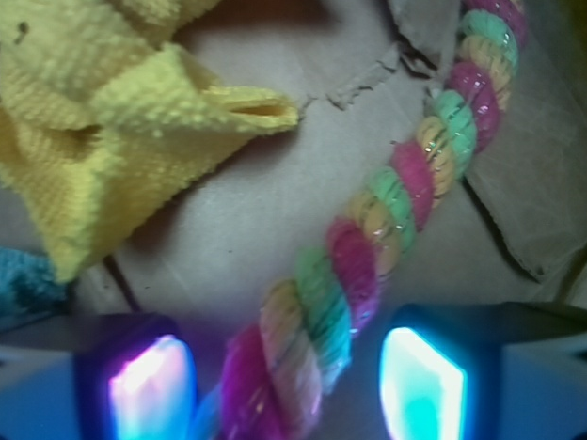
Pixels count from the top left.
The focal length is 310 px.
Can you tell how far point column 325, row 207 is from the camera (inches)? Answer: 3.4in
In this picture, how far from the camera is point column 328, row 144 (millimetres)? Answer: 88mm
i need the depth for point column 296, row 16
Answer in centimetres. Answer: 8.8cm
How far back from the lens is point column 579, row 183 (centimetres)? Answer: 9.6cm
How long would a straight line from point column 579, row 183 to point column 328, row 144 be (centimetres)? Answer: 8.5cm
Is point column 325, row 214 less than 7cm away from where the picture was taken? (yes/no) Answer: no
